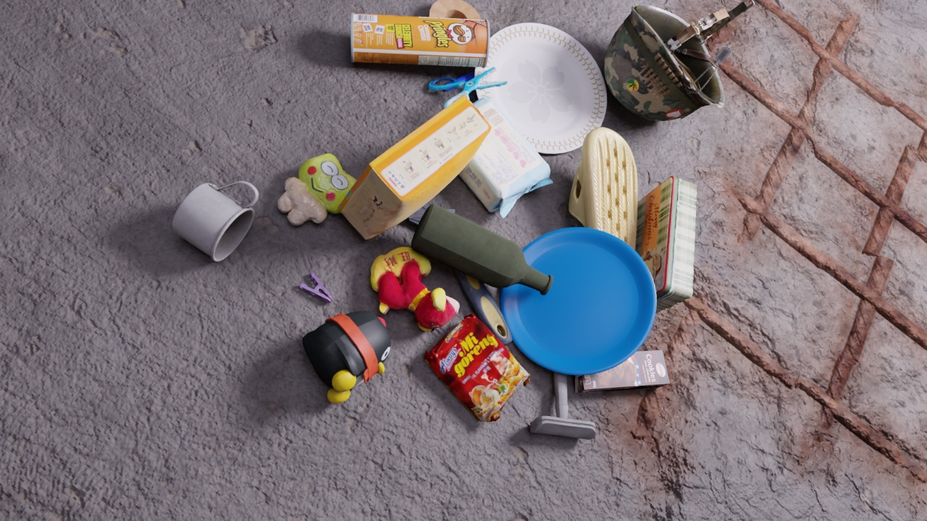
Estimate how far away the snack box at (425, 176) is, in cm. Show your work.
Edge pixels: (347, 220), (485, 117)
Real size parallel to the image plane ~ 24.0 cm
Apparent size = sqrt((485 - 347)**2 + (220 - 117)**2) = 172 px
Focal length ~ 660 px
Distance from the camera = focal length * real size / apparent size = 660 * 24.0 / 172 = 92.1 cm
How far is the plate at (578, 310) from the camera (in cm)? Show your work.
Edge pixels: (500, 301), (656, 301)
Real size parallel to the image plane ~ 23.1 cm
Apparent size = 656 - 500 = 156 px
Distance from the camera = focal length * real size / apparent size = 660 * 23.1 / 156 = 97.7 cm
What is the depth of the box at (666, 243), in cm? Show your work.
Edge pixels: (668, 177), (662, 309)
Real size parallel to the image plane ~ 20.8 cm
Apparent size = sqrt((668 - 662)**2 + (309 - 177)**2) = 132 px
Distance from the camera = focal length * real size / apparent size = 660 * 20.8 / 132 = 104.0 cm
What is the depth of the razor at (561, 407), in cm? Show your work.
Edge pixels: (528, 428), (595, 428)
Real size parallel to the image plane ~ 9.5 cm
Apparent size = 595 - 528 = 67 px
Distance from the camera = focal length * real size / apparent size = 660 * 9.5 / 67 = 93.6 cm
